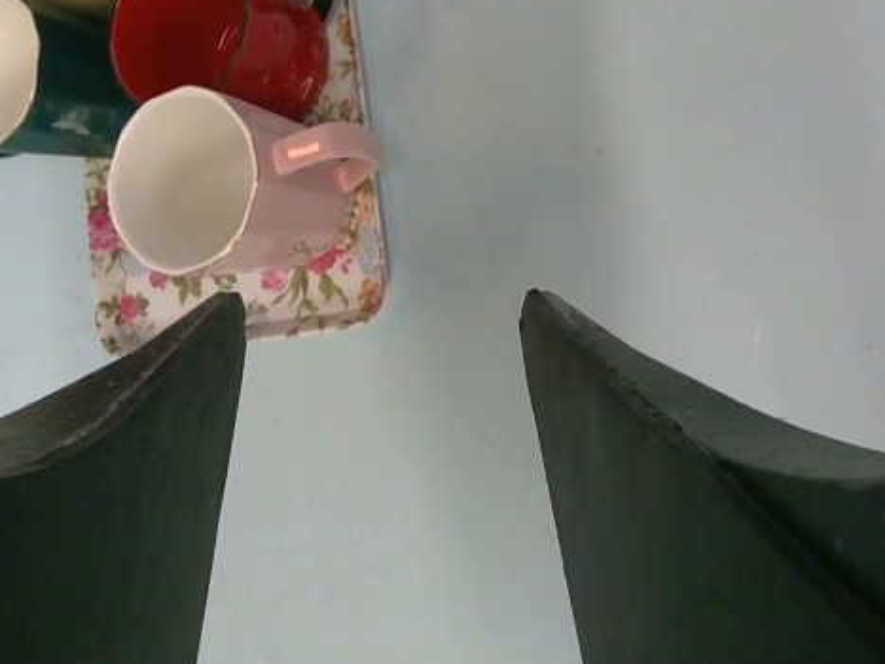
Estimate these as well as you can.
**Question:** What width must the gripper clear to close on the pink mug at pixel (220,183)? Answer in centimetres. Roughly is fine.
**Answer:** 7 cm

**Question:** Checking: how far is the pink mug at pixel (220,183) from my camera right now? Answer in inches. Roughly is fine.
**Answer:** 15 in

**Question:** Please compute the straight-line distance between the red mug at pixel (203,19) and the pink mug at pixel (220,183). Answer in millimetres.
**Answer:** 106 mm

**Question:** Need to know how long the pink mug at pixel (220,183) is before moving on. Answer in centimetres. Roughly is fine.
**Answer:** 11 cm

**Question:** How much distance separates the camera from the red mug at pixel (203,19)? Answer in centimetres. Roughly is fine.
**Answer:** 43 cm

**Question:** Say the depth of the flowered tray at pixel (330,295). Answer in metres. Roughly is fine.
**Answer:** 0.41 m

